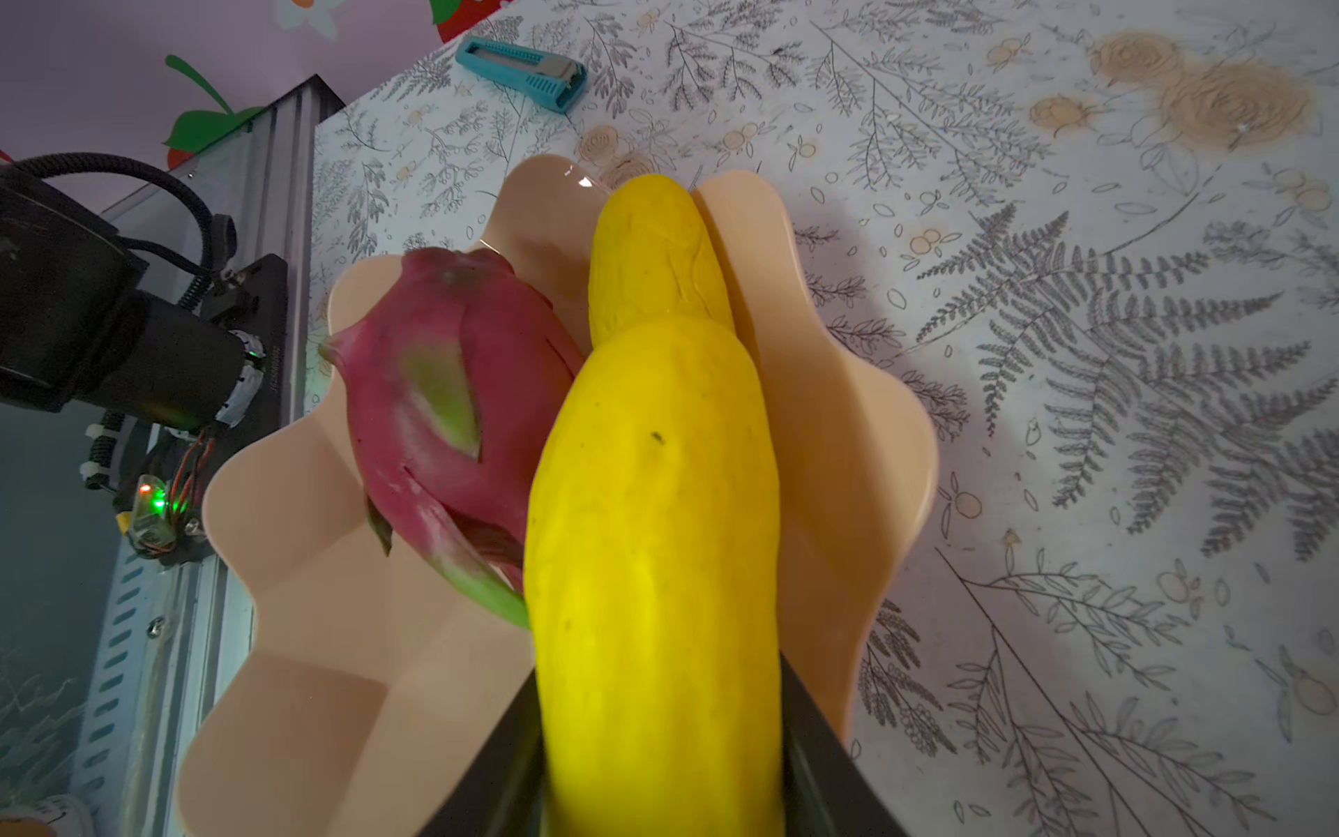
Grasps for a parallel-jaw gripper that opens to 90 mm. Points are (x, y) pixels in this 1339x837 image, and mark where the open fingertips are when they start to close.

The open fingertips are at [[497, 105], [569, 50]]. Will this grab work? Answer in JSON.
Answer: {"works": true}

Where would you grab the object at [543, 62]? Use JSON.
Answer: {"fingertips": [[485, 105], [546, 40]]}

